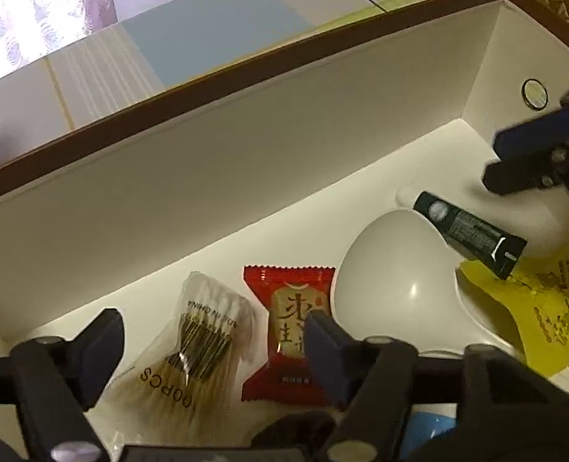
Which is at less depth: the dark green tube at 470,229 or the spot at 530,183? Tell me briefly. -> That's the spot at 530,183.
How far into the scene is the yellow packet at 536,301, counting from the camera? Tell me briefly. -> The yellow packet at 536,301 sits about 22.3 centimeters away.
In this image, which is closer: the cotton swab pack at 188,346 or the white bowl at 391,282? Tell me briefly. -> That would be the cotton swab pack.
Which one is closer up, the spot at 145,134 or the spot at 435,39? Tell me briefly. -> The spot at 145,134 is closer to the camera.
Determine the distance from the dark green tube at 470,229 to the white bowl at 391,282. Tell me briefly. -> I'd say 6.0 centimeters.
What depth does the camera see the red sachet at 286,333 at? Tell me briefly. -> Estimated at 20.7 centimeters.
